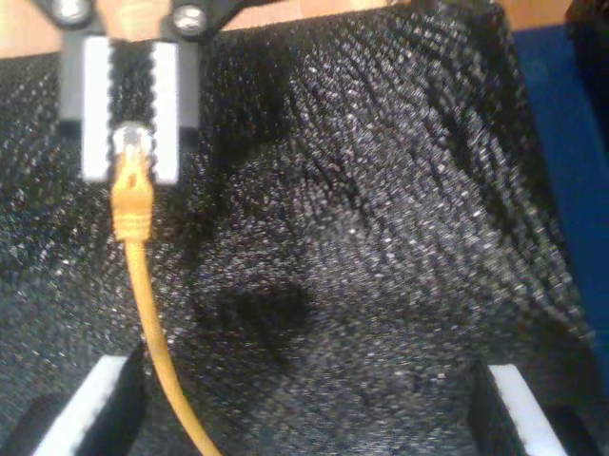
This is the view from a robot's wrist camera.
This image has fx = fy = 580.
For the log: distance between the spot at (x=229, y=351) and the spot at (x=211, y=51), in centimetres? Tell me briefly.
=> Straight line: 24.0 centimeters.
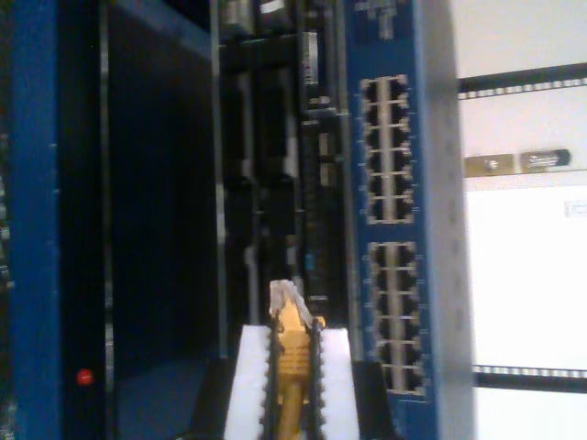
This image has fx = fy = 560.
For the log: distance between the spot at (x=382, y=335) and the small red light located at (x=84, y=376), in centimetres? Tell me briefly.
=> Straight line: 21.3 centimeters.
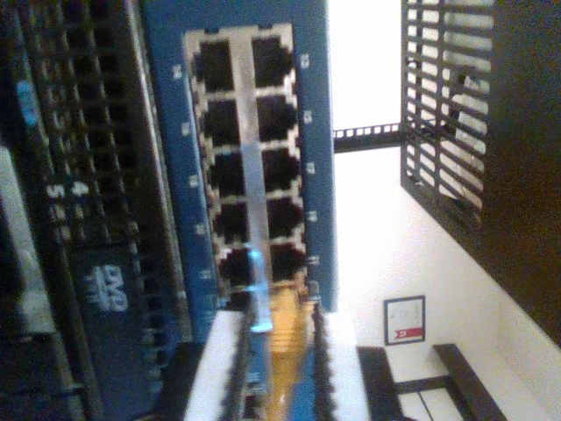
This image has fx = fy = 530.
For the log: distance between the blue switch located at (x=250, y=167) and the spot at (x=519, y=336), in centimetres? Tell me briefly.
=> Straight line: 489.6 centimeters.
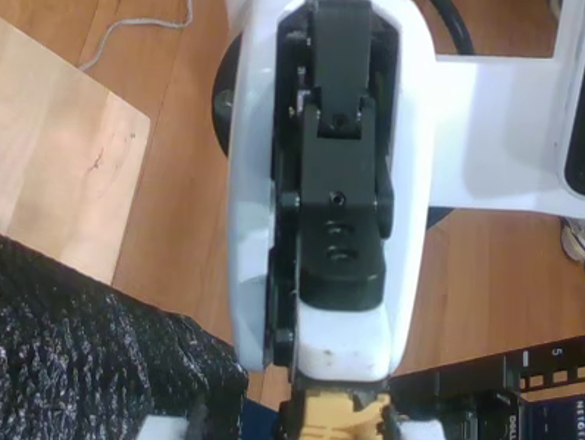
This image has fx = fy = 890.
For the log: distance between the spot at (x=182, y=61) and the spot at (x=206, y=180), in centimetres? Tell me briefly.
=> Straight line: 27.8 centimeters.
